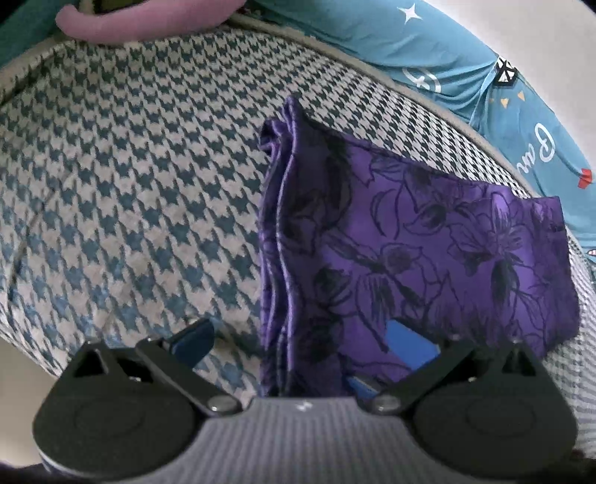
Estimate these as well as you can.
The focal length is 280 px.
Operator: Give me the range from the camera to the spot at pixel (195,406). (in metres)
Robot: 0.060 m
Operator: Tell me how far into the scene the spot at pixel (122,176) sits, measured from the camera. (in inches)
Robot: 6.6 in
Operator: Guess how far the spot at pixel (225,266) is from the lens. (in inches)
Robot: 6.7 in
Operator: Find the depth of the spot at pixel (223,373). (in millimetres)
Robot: 145 mm
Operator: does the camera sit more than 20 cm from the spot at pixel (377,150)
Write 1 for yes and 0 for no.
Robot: 1
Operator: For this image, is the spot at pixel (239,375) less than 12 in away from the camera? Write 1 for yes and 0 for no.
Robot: 1
